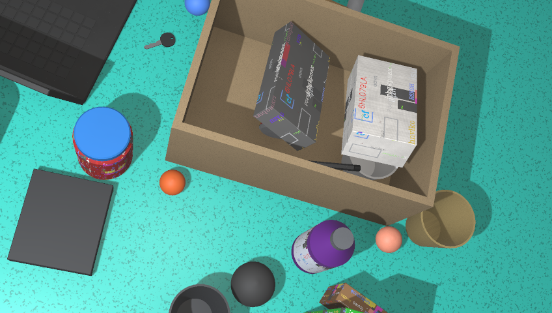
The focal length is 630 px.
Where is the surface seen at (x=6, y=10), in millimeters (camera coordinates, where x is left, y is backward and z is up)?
(423, -993, 230)

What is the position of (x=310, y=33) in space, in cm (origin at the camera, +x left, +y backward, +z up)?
(-5.6, -101.9, 19.8)

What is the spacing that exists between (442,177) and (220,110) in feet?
1.31

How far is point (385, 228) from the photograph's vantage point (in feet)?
3.33

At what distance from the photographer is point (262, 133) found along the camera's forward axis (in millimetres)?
1042

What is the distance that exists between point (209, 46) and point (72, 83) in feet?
0.75

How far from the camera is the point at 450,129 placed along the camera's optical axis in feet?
3.69

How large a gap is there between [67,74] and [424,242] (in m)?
0.62

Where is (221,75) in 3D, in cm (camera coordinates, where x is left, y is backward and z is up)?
(9.1, -105.4, 13.5)

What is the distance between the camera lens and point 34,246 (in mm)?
900

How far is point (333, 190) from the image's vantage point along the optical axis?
93.0cm

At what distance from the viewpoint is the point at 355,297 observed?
0.92m

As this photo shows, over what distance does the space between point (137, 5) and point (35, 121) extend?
0.843 feet

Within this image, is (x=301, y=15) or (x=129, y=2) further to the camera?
(x=129, y=2)

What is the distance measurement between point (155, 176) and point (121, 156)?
112mm

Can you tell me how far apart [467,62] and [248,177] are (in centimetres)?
48.6

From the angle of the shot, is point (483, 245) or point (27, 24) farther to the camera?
point (483, 245)

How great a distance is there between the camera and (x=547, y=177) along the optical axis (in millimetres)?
1142

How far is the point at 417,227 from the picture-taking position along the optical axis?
0.99 meters

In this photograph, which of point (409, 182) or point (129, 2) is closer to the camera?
point (409, 182)

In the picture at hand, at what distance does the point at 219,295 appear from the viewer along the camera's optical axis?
0.89 meters
